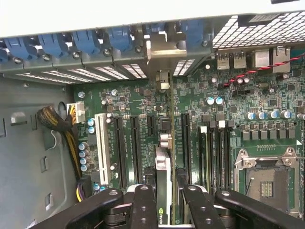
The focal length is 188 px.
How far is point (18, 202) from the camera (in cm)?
14.8
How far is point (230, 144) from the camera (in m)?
0.221
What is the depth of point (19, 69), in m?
0.125
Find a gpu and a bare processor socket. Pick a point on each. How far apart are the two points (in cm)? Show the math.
Gpu: at (163, 167), depth: about 13.7 cm
Bare processor socket: at (266, 183), depth: about 22.5 cm
Difference across the image: about 13.8 cm
Depth difference = 22.5 - 13.7 = 8.8 cm
Straight-line distance = sqrt(difference across the image^2 + depth difference^2) = sqrt(13.8^2 + 8.8^2) = 16.4 cm
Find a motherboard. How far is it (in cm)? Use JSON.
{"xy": [237, 114], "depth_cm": 22.2}
